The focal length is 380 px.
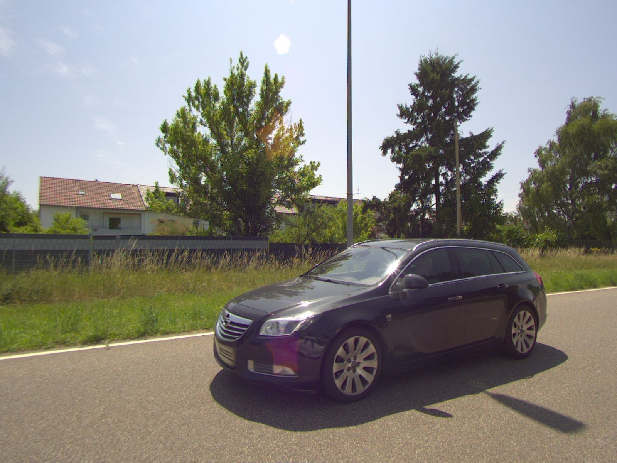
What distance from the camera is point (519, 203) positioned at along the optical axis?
40.2 m

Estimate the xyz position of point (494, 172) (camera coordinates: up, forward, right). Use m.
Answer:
(4.48, 30.38, 14.57)

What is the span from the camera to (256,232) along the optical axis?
2028 centimetres

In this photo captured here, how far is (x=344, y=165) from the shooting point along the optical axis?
8966 mm

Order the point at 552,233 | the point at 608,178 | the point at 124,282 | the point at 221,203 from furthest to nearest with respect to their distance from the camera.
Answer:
the point at 552,233
the point at 608,178
the point at 221,203
the point at 124,282

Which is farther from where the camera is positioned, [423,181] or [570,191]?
[570,191]

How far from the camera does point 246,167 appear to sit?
18045 mm

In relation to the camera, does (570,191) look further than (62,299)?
Yes

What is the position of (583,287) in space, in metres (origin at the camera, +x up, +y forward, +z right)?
(-1.66, 12.06, 8.52)

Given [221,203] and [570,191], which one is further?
[570,191]

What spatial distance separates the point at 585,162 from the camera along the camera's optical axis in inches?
1353

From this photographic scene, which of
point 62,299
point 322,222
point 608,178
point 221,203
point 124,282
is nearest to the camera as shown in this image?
point 62,299

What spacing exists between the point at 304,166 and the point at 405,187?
13882 millimetres

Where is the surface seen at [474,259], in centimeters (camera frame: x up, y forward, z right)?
(-36, 508, 219)

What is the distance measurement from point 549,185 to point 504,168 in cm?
1104

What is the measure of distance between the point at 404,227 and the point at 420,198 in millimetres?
2693

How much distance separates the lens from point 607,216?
38.6 metres

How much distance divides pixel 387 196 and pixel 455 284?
3201 cm

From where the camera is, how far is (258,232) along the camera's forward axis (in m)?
20.2

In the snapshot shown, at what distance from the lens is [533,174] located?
3705 cm

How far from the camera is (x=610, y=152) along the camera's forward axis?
103ft

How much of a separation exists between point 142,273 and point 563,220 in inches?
1493

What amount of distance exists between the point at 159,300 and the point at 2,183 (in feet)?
46.6
